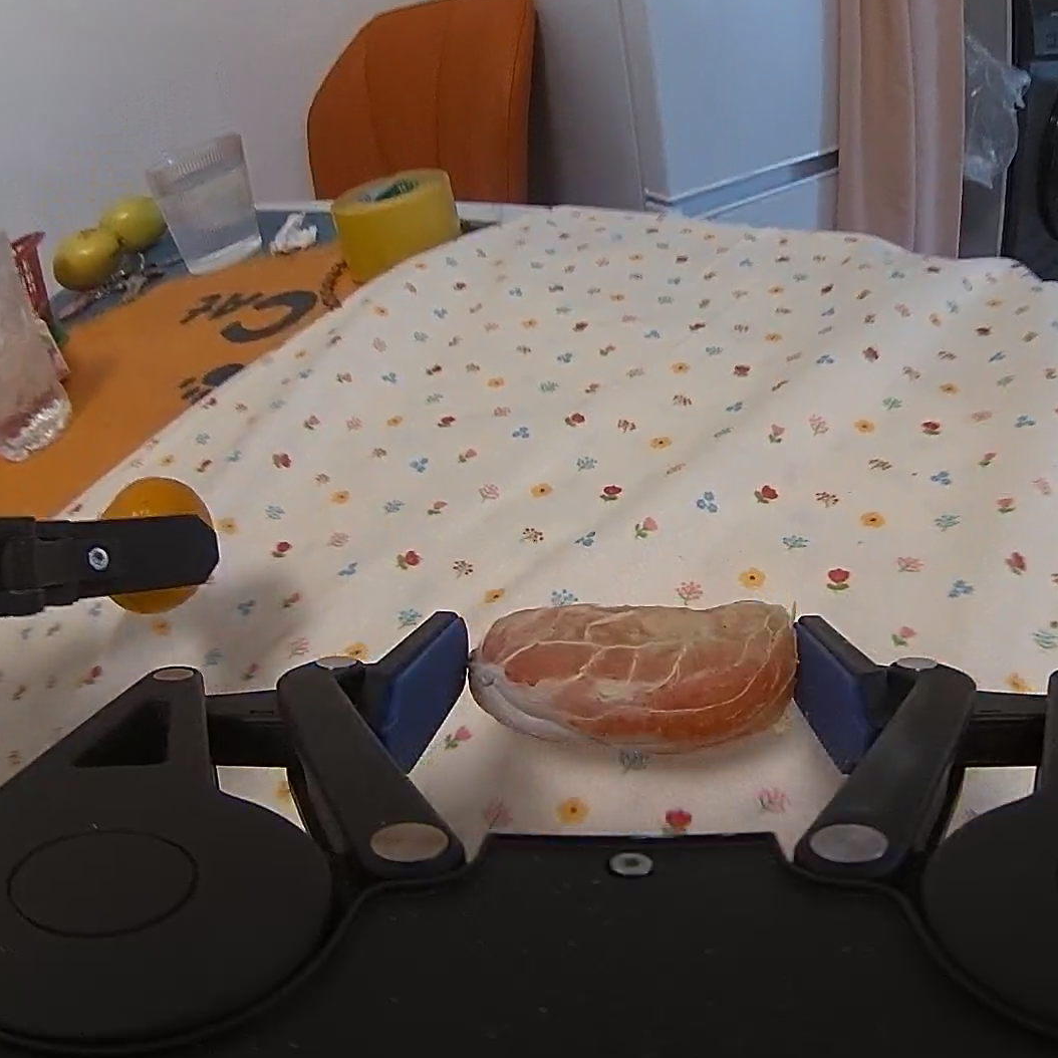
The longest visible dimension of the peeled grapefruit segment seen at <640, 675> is 0.056 m.
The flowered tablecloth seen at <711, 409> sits 0.291 m from the camera.
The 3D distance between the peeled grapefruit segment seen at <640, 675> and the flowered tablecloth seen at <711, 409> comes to 0.181 m.
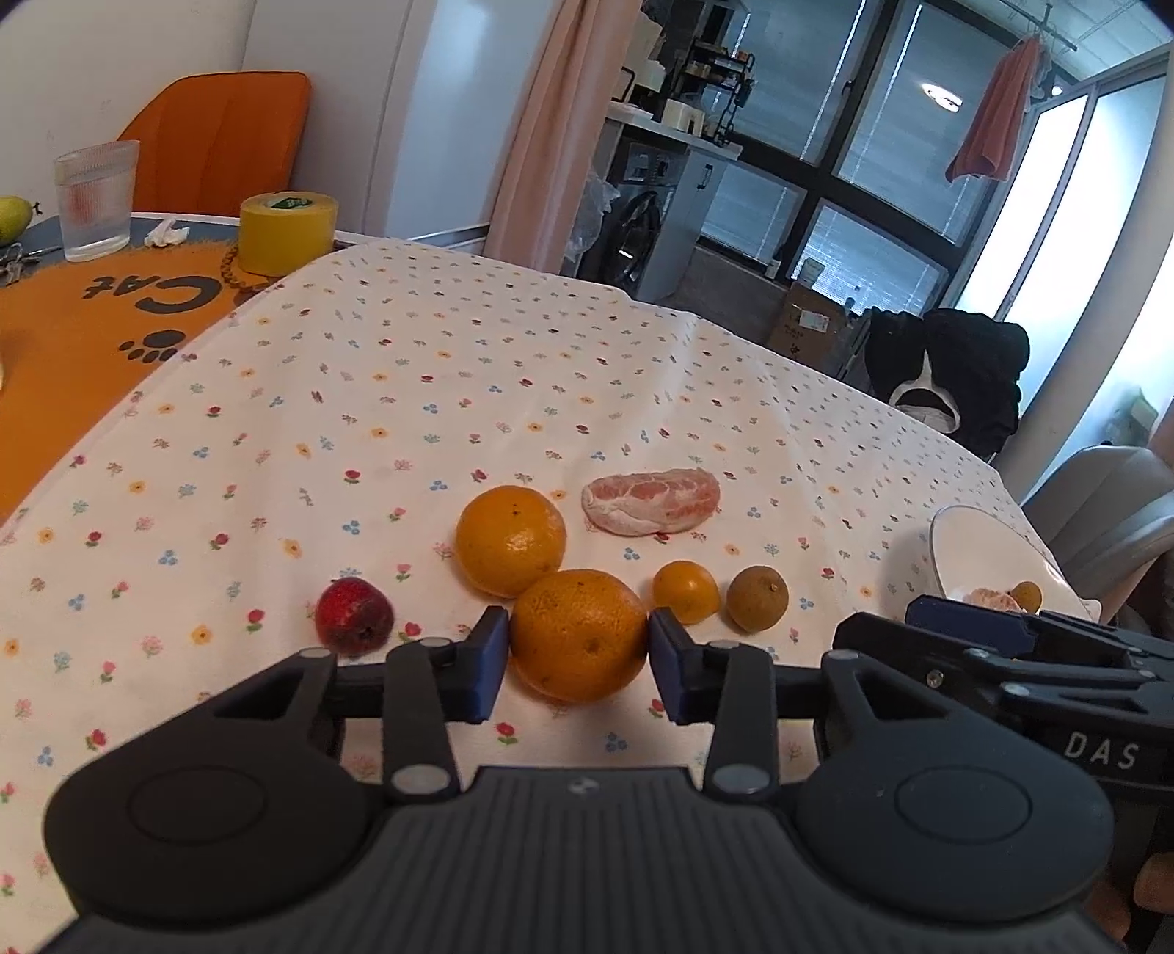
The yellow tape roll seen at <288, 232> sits 0.324 m from the camera.
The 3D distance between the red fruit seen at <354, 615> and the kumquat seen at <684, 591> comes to 0.118 m.
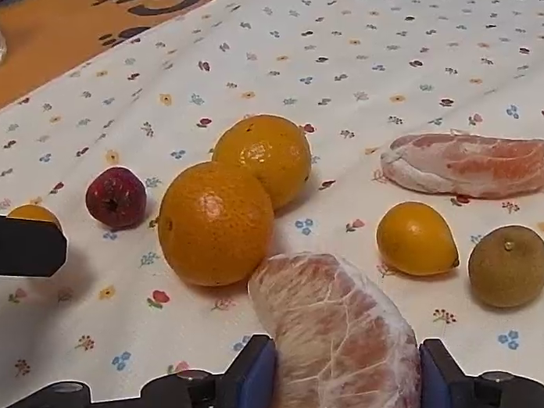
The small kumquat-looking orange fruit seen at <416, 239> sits 0.193 m from the camera.
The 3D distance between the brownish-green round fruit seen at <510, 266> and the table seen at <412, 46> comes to 0.213 m.
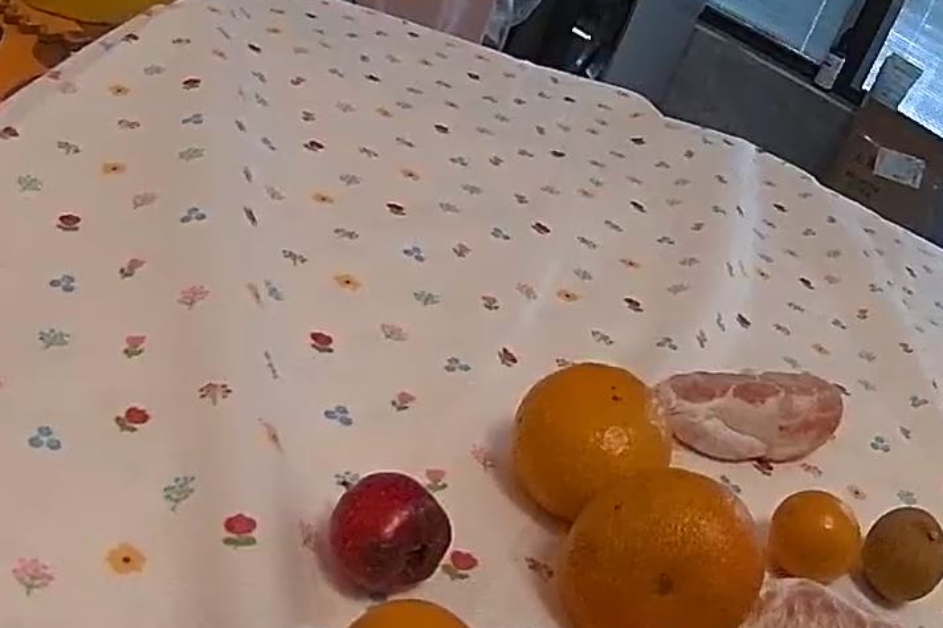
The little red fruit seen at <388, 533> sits 0.194 m from the camera.
